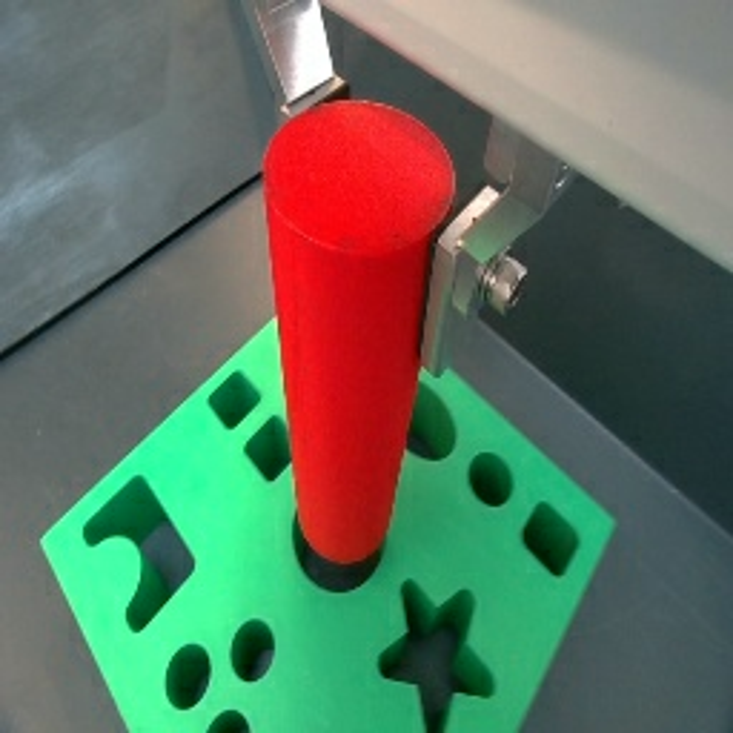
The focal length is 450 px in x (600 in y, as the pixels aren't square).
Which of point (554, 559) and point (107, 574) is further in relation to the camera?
point (554, 559)

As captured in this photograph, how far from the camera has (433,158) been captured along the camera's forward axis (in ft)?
0.408

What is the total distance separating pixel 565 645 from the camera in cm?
26.6

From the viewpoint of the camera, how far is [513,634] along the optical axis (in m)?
0.223

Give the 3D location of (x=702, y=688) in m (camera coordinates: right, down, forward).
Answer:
(0.198, 0.139, 0.256)

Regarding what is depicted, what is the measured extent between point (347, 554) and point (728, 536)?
0.268 meters

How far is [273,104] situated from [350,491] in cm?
40.6

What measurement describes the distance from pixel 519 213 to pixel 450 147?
0.266 m

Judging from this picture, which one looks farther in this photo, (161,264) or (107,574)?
(161,264)

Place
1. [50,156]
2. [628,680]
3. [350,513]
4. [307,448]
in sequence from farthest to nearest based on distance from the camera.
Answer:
[50,156], [628,680], [350,513], [307,448]

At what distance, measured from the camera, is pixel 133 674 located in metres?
0.215

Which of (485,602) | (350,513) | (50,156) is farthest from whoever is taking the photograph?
(50,156)

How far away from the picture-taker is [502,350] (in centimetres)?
36.9

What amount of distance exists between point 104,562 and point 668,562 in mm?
344

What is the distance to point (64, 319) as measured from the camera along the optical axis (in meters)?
0.386

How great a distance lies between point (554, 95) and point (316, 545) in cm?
18.0

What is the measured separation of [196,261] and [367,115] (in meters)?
0.326

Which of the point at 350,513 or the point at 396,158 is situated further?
the point at 350,513

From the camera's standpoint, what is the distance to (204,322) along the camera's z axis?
0.383 meters

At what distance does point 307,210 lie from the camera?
0.113 metres

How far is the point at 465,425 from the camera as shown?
279 millimetres

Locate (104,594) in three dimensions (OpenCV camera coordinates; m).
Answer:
(-0.133, 0.090, 0.232)

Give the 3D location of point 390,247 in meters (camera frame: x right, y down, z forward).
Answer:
(0.008, -0.022, 0.109)
